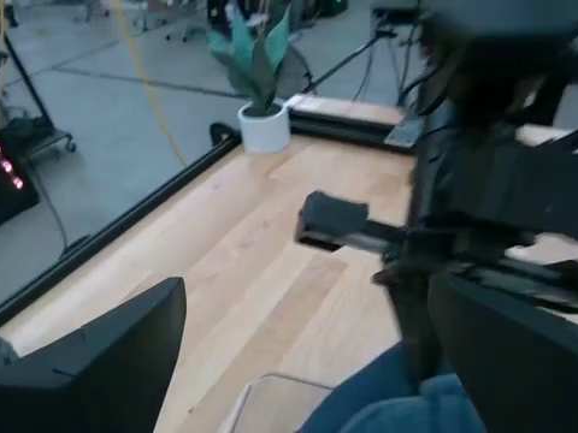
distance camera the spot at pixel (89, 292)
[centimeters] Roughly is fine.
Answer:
52 cm
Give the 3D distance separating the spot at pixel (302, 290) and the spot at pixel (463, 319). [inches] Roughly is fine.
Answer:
16 in
